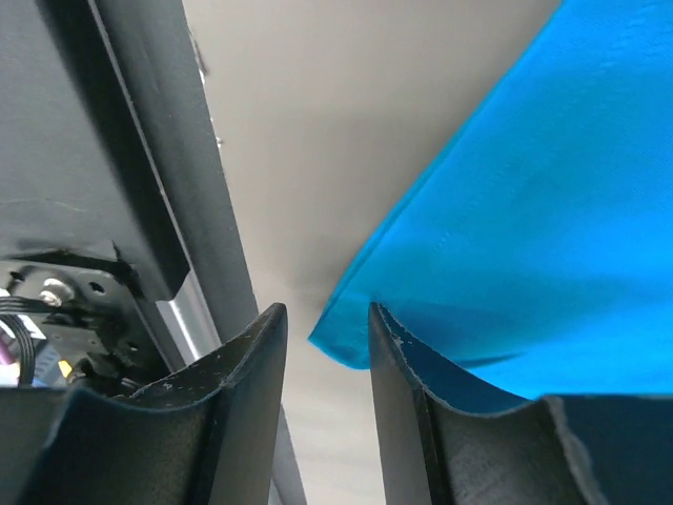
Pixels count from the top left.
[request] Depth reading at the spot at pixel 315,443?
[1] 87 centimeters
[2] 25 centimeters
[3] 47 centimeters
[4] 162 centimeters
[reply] 2
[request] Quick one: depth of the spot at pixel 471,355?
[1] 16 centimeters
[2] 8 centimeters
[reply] 1
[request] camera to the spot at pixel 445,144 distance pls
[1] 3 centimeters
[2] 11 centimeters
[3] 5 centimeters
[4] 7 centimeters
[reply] 2
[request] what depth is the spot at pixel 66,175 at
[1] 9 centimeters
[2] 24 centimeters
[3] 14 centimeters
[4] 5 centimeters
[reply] 3
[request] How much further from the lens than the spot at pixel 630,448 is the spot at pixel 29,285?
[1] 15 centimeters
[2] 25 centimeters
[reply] 1
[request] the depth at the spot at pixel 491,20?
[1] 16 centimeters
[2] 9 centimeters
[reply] 2
